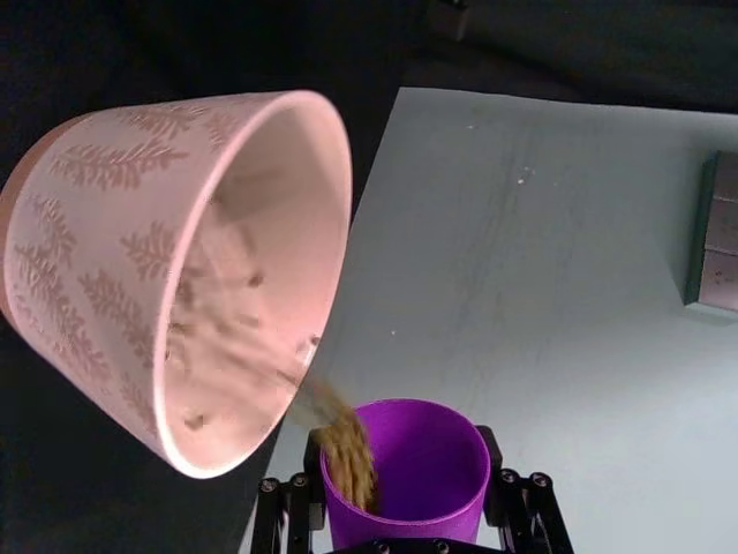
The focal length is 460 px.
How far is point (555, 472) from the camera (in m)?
0.673
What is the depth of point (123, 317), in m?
0.108
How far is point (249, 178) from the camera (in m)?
0.198
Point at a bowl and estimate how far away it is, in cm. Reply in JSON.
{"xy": [98, 221], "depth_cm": 11.4}
